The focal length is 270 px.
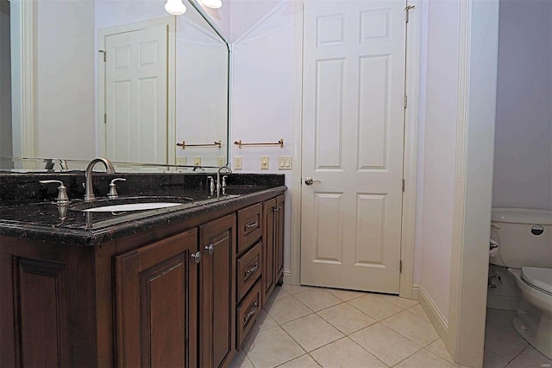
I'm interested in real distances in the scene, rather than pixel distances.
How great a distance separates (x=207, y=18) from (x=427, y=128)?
186 centimetres

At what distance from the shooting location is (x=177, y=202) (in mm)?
1224

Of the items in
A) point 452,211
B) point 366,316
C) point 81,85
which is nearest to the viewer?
point 81,85

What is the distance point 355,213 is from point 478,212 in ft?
3.05

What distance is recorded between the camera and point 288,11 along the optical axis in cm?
226

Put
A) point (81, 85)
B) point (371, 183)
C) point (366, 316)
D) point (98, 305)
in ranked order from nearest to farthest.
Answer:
point (98, 305), point (81, 85), point (366, 316), point (371, 183)

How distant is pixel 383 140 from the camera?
83.8 inches

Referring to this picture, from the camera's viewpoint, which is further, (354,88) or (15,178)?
(354,88)

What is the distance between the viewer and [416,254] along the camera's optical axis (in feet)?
6.86

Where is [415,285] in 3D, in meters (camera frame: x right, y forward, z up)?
(1.06, 2.10, -0.77)

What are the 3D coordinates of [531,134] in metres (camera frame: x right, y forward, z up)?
(1.77, 1.90, 0.34)

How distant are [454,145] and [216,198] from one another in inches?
50.8

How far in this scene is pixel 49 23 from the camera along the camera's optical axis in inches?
40.8

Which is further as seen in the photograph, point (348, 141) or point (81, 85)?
point (348, 141)

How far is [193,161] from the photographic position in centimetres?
212

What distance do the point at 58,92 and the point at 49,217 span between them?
2.22 feet

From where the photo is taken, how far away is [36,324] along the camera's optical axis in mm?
596

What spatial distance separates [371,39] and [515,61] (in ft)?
3.24

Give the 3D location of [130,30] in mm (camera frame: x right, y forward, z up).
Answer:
(-745, 1410, 785)

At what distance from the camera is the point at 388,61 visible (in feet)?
6.88

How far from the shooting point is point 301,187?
2285mm

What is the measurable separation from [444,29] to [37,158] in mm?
2185

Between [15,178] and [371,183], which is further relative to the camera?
[371,183]
